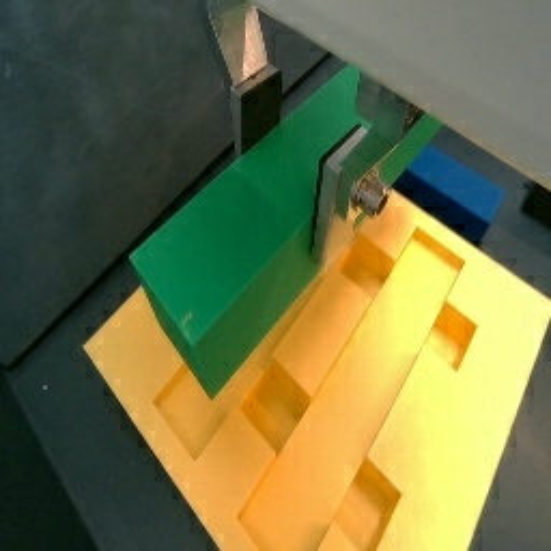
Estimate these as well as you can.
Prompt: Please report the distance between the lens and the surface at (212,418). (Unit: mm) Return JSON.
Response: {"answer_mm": 213}

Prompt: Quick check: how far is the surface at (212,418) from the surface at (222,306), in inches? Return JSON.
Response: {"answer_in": 4.9}

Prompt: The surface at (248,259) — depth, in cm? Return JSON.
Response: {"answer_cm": 11.4}

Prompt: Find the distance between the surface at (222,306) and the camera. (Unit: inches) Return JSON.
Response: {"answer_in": 4.2}

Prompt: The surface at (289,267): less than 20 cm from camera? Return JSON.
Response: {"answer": true}

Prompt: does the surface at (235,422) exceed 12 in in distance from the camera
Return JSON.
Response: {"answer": false}

